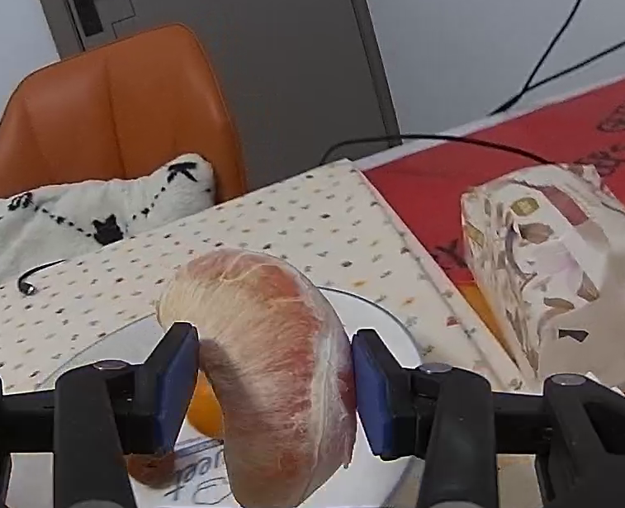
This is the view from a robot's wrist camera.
distance camera the peeled pomelo segment at x=273, y=373
I need it in m. Use a full sentence. The peeled pomelo segment at x=273, y=373 is at a depth of 0.127 m.
distance camera the spot at pixel x=16, y=241
I need it in m. Use a full sentence. The spot at pixel x=16, y=241 is at a depth of 0.853 m.
distance camera the spot at pixel x=451, y=286
I need it in m. Use a full sentence. The spot at pixel x=451, y=286 is at a depth of 0.347 m.
distance camera the spot at pixel x=283, y=326
I need it in m. Use a full sentence. The spot at pixel x=283, y=326 is at a depth of 0.133 m.
distance camera the spot at pixel x=413, y=264
I need it in m. Use a full sentence. The spot at pixel x=413, y=264 is at a depth of 0.376 m.
distance camera the spot at pixel x=586, y=133
I need it in m. Use a full sentence. The spot at pixel x=586, y=133 is at a depth of 0.492 m.
